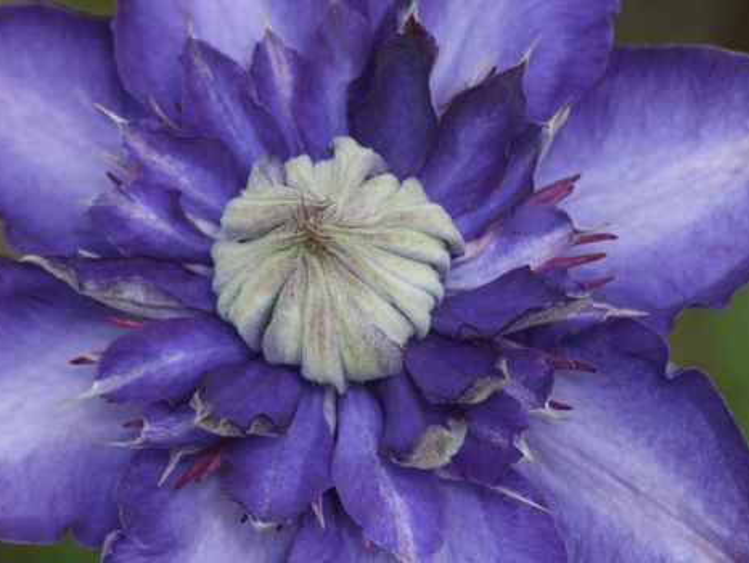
In the real scene, the purple petal located at (134, 285) and point (524, 285) are separated by 4.5 centimeters, point to point.
In camera coordinates, the pale green center dome located at (333, 264) has a depth of 22.6 centimeters.
The distance between the lens and the purple petal located at (134, 285) is 22.9 centimeters.
In this image, the depth of point (58, 60) is roughly 25.6 centimeters.
The 3D distance between the pale green center dome located at (333, 264) and the stamen located at (555, 192) comes to 3.3 centimeters.
